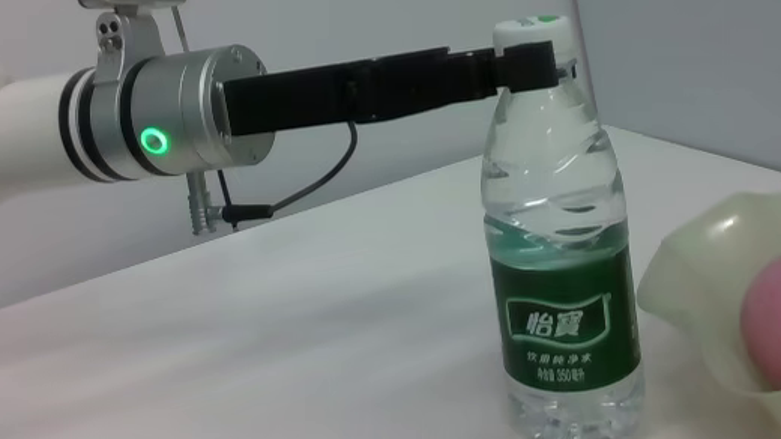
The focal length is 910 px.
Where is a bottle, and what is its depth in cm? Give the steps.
Location: (553, 194)
Endpoints: (486, 241), (627, 226)
Size in the image = √((627 - 486)² + (241 - 226)²) = 142 px
Actual size ≈ 5.9 cm
Distance = focal length · actual size / size in the image = 910 · 5.9 / 142 = 37.8 cm
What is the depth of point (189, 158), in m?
0.396
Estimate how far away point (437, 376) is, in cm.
47.6
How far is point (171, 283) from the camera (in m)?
0.685
